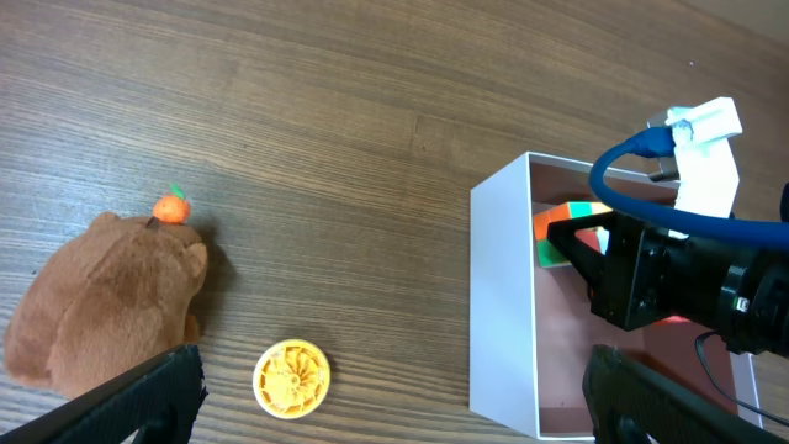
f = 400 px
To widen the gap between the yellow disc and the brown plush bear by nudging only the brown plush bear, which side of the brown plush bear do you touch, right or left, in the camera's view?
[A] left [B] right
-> [B]
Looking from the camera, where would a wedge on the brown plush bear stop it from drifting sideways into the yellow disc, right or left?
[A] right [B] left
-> [A]
